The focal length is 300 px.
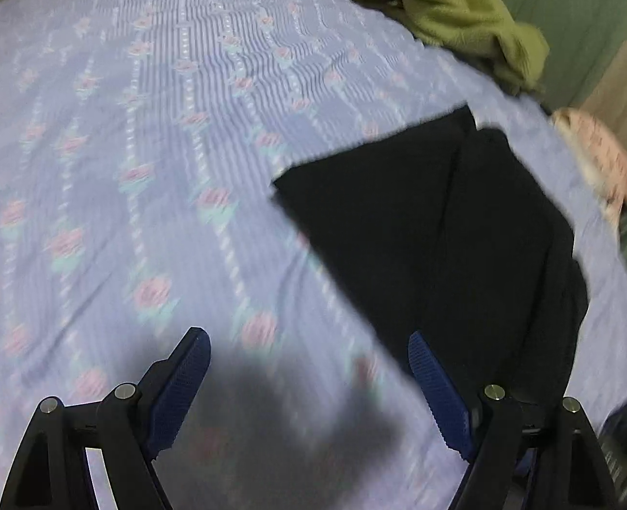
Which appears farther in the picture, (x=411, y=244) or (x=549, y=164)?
(x=549, y=164)

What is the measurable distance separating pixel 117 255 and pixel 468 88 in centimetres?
51.1

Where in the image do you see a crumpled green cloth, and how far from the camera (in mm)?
(454, 16), 418 mm

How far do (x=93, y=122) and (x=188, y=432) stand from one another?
0.228 metres

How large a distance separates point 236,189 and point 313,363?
0.116m

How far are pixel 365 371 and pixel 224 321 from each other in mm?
83

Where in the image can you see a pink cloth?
[604, 157]

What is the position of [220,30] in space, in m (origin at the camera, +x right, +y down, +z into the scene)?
(-0.108, -0.261, 0.262)

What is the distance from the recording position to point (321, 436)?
137mm

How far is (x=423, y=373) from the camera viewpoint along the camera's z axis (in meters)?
0.093

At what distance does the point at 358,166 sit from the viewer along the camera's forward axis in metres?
0.203

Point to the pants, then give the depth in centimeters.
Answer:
(433, 238), 19.5 centimeters

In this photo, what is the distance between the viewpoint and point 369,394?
15.4 centimetres

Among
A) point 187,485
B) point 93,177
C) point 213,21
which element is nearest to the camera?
point 187,485

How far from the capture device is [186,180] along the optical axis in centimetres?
17.6

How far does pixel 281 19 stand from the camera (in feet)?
1.022

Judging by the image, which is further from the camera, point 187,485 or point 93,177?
point 93,177

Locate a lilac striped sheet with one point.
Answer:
(119, 141)

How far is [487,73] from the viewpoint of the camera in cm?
47.5

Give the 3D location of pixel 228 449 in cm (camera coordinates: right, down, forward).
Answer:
(-4.2, 9.6, 12.1)

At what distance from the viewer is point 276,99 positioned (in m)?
0.234
